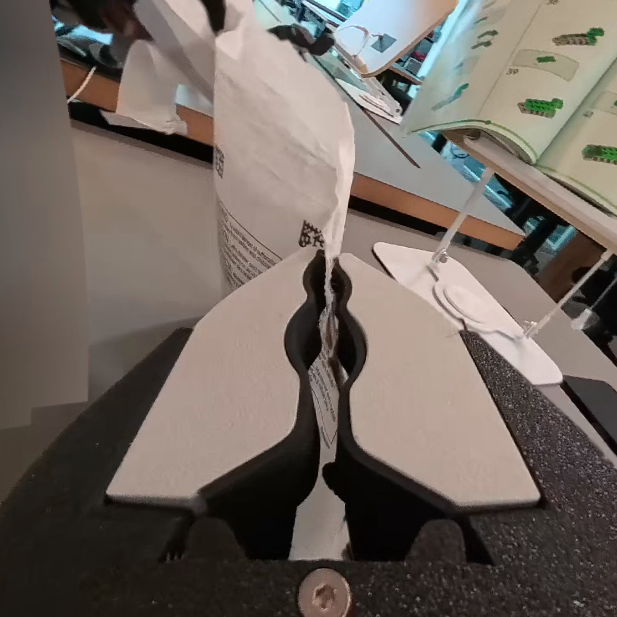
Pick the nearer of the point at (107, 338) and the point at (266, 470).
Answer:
The point at (266, 470)
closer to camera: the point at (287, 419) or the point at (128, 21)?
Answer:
The point at (287, 419)
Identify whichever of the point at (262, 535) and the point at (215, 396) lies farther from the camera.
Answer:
The point at (262, 535)
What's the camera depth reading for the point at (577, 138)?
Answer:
0.386 metres
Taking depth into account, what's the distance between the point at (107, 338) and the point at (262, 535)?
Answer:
0.142 metres
